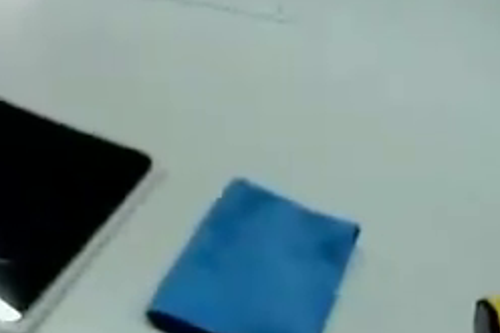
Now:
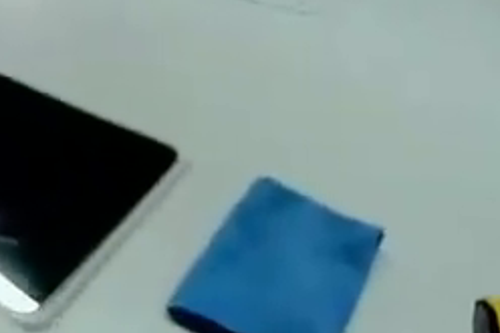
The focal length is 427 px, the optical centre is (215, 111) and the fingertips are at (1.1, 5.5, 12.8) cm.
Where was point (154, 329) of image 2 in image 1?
out of view
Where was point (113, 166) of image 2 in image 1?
[90, 176]
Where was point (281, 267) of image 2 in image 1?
[258, 267]
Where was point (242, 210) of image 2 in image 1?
[217, 213]
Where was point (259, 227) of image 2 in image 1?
[233, 228]
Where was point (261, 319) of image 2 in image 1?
[238, 320]
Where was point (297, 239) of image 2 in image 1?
[273, 238]
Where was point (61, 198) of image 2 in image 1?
[41, 210]
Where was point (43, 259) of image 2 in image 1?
[24, 270]
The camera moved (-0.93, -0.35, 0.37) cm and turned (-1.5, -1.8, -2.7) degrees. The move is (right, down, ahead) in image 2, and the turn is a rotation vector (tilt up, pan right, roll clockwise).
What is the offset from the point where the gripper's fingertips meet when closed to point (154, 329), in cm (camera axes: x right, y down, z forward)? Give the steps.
Match in image 1: out of view, so can't triangulate
Estimated depth ≈ 19.3 cm
Right of the camera ≈ -3.1 cm
Down from the camera ≈ 11.0 cm
Offset = (right, down, depth) - fingertips = (-3.1, 11.0, 19.3) - (1.1, 5.5, 12.8) = (-4.2, 5.5, 6.5) cm
Is that point where the fingertips would close? no
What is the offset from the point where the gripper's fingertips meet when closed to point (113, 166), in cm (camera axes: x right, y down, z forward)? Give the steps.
Match in image 1: (90, 176)
Lens distortion: too large to triangulate
Estimated depth ≈ 28.2 cm
Right of the camera ≈ -6.9 cm
Down from the camera ≈ 3.7 cm
Offset = (right, down, depth) - fingertips = (-6.9, 3.7, 28.2) - (1.1, 5.5, 12.8) = (-8.0, -1.8, 15.4) cm
Is that point where the fingertips would close? no
